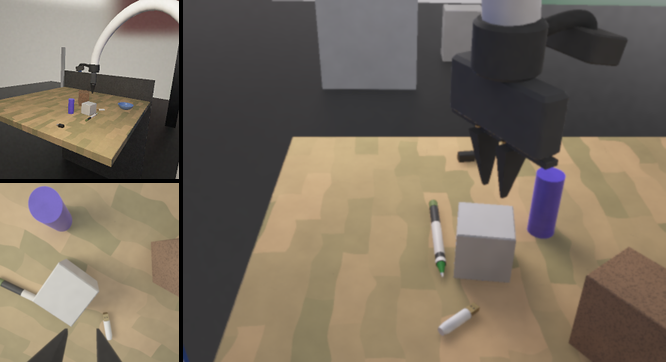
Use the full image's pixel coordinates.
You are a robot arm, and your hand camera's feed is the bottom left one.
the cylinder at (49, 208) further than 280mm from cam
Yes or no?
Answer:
No.
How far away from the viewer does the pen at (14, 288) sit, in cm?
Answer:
Maybe 21.8cm.
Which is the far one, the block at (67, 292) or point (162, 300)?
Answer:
Point (162, 300) is further.
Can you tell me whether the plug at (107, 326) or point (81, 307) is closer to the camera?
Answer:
Point (81, 307), it seems.
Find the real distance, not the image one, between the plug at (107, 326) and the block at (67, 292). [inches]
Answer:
3.9in or so.
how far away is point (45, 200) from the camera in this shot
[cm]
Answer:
It's 13.7cm away.
